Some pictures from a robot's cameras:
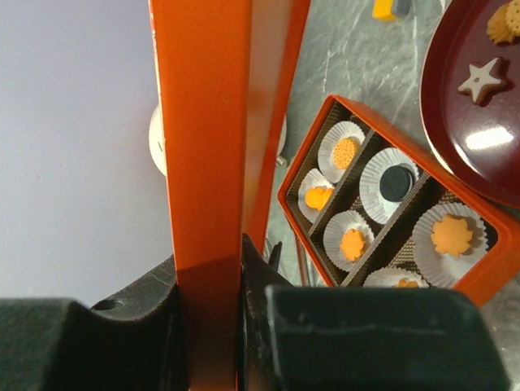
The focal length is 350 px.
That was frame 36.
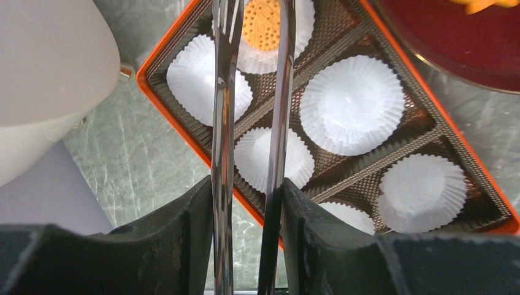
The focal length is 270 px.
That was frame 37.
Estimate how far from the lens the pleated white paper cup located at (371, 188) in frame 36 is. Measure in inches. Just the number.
19.2

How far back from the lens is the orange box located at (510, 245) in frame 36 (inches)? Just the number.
11.9

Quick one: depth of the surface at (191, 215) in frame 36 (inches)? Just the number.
3.0

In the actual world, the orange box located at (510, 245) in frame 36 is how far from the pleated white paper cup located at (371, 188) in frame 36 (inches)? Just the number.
7.8

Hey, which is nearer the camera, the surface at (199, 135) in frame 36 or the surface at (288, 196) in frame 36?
surface at (199, 135) in frame 36

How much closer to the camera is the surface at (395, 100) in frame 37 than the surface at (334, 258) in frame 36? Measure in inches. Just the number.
11.2

